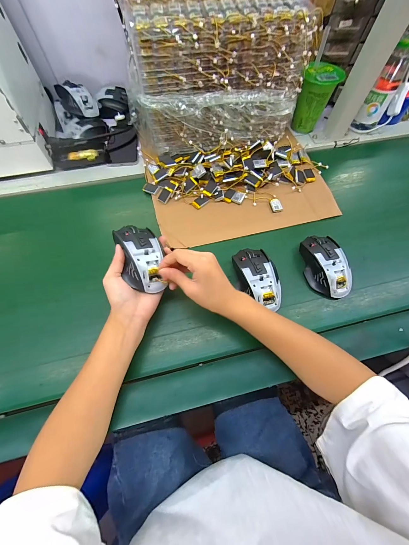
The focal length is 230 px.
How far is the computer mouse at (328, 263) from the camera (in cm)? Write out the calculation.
Endpoints: (326, 236), (326, 297)
Actual size ≈ 10.6 cm
Size in pixels = 297 - 236 = 61 px
Depth = focal length · actual size / size in pixels = 230 · 10.6 / 61 = 40.0 cm
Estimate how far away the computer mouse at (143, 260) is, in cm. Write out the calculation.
Endpoints: (134, 226), (149, 294)
Actual size ≈ 10.3 cm
Size in pixels = √((149 - 134)² + (294 - 226)²) = 70 px
Depth = focal length · actual size / size in pixels = 230 · 10.3 / 70 = 33.8 cm
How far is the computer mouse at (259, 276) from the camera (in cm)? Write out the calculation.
Endpoints: (254, 249), (273, 311)
Actual size ≈ 10.7 cm
Size in pixels = √((273 - 254)² + (311 - 249)²) = 65 px
Depth = focal length · actual size / size in pixels = 230 · 10.7 / 65 = 37.9 cm
